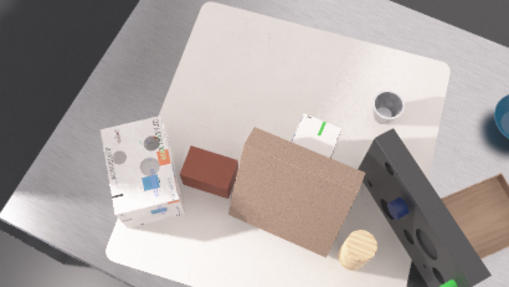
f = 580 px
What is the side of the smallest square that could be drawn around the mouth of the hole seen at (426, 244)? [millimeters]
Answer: 44 millimetres
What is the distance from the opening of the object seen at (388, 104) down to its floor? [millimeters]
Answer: 35 millimetres
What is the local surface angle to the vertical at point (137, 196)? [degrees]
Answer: 90°
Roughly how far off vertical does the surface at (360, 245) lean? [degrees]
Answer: 90°
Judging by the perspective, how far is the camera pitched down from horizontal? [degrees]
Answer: 69°
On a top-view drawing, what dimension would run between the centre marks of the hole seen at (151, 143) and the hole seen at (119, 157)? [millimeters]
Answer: 47 millimetres
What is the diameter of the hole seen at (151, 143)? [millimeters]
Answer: 22 millimetres
